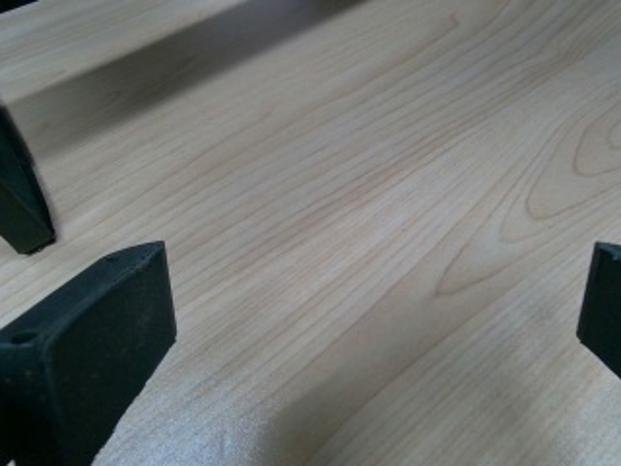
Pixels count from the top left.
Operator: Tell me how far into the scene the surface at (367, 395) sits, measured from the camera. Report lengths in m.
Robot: 0.124 m
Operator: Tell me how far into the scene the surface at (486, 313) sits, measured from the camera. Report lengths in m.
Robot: 0.134 m
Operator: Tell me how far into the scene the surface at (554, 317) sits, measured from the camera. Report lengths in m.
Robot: 0.130 m
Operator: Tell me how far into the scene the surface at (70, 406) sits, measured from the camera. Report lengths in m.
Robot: 0.064 m
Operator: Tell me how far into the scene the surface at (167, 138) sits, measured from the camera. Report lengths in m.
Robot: 0.230 m
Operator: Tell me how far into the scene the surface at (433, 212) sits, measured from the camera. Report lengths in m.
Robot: 0.166 m
